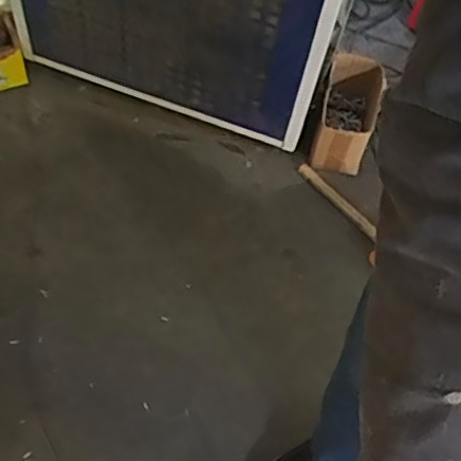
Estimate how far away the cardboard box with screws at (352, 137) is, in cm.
149.5
